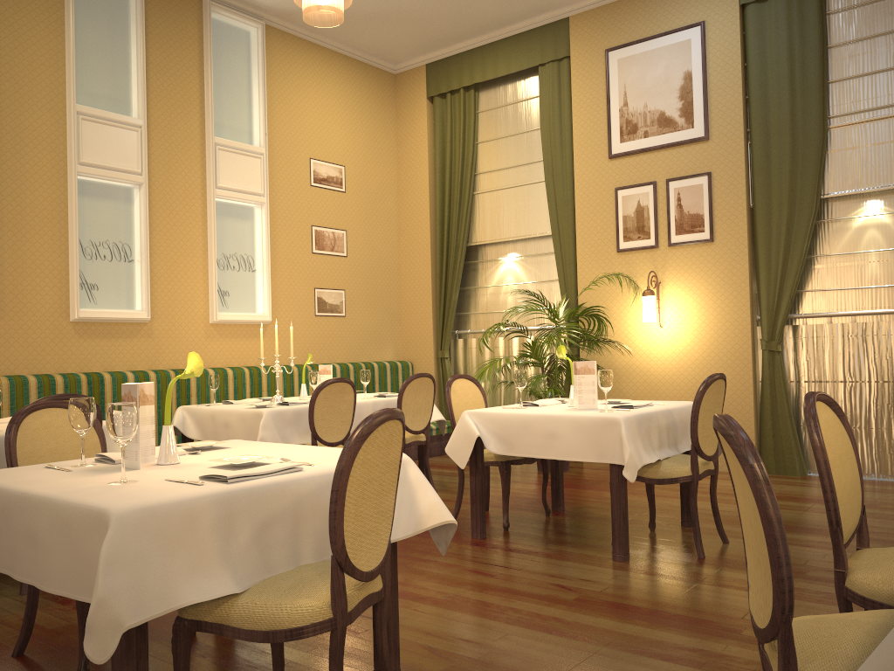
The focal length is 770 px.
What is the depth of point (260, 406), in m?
5.381
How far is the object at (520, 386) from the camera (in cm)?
472.4
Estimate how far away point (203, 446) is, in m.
2.982
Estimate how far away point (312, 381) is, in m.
6.574
